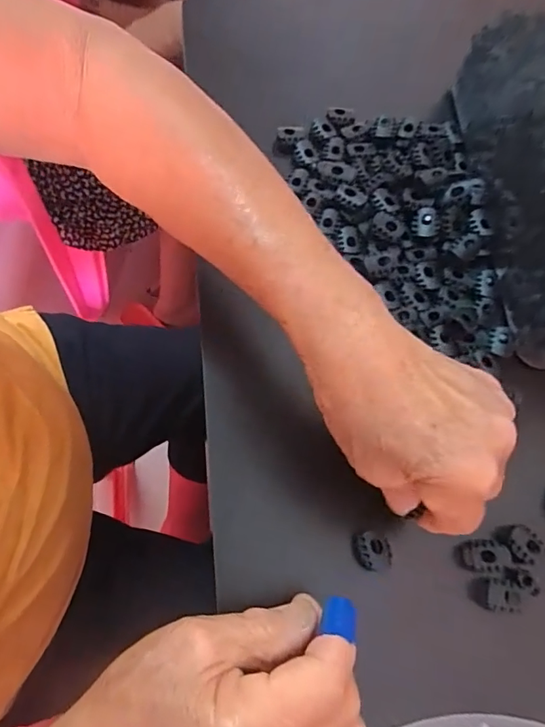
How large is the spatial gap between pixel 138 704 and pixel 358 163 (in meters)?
0.359

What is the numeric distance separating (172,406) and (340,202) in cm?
30.9

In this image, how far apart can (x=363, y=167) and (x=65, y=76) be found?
0.219 m

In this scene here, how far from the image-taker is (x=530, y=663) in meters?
0.312

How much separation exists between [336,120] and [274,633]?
355 millimetres

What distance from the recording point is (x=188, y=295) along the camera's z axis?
3.622 feet

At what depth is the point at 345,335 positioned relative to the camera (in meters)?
0.216

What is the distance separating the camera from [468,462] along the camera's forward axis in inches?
8.21

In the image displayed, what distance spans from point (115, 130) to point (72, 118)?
2.7 centimetres

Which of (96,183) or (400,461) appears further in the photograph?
(96,183)

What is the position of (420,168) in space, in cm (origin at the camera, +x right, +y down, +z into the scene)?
(9.3, -13.2, 37.1)

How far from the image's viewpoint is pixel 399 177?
368 mm

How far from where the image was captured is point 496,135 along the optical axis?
0.400m

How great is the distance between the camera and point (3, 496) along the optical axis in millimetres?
263

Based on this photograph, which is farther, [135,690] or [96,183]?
[96,183]

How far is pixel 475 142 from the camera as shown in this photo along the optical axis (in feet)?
1.326

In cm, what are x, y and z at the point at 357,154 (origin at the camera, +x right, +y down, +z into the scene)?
(5.3, -15.0, 38.3)

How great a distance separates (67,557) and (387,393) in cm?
26.8

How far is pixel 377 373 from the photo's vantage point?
215 millimetres

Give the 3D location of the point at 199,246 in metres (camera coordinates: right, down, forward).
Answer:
(-0.043, -0.060, 0.253)
